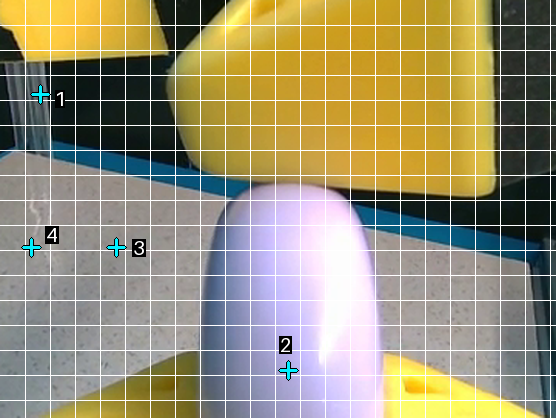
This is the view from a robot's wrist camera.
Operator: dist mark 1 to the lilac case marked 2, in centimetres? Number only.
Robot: 89.0
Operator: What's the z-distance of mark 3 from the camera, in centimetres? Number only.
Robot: 66.0
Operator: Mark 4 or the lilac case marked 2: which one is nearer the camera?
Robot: lilac case marked 2
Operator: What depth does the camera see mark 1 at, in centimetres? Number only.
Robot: 85.8
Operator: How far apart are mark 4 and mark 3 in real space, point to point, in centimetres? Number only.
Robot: 9.0
